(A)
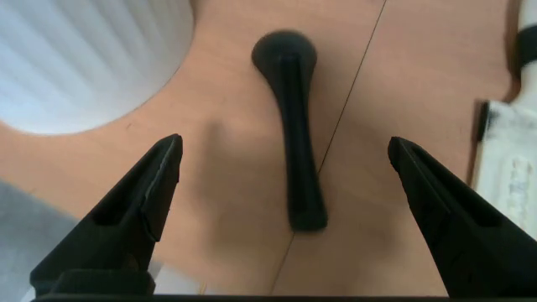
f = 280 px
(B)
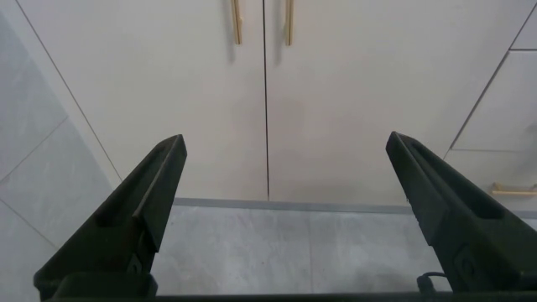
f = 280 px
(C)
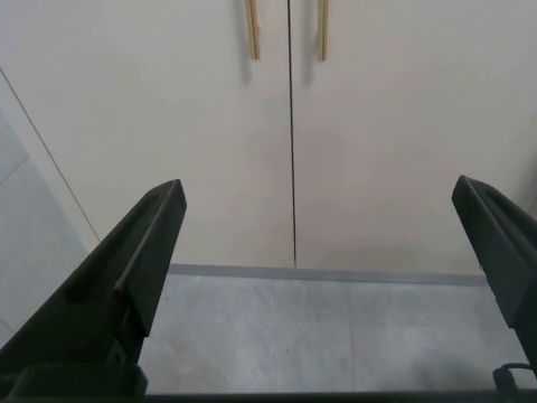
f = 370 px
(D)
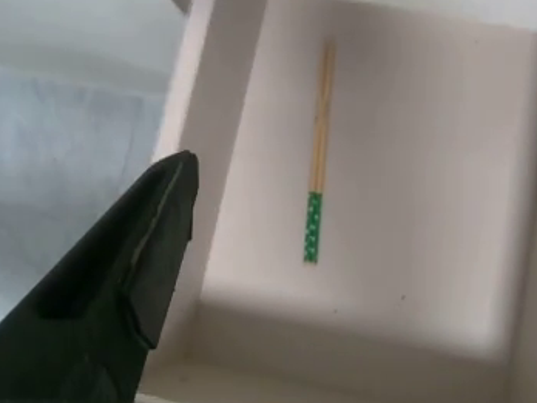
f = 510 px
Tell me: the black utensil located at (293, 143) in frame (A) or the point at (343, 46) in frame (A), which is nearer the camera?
the black utensil located at (293, 143) in frame (A)
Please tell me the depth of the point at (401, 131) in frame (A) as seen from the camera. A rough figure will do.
about 20cm
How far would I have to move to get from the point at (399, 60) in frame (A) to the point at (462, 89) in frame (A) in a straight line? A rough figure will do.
about 5cm
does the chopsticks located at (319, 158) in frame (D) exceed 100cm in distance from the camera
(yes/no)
no
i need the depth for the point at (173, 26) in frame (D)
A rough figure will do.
about 46cm
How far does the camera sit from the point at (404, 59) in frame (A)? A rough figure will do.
about 23cm
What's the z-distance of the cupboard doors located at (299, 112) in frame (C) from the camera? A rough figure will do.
about 50cm
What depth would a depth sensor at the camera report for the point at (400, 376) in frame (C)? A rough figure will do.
about 65cm
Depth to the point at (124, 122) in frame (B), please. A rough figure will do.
about 57cm
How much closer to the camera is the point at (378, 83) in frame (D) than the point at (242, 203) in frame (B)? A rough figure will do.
30cm
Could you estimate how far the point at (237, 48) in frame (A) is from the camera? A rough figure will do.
about 22cm
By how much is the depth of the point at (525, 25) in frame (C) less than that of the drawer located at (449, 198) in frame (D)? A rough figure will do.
11cm
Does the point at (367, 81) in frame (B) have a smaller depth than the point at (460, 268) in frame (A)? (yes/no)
no
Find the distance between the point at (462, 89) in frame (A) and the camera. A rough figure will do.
about 21cm
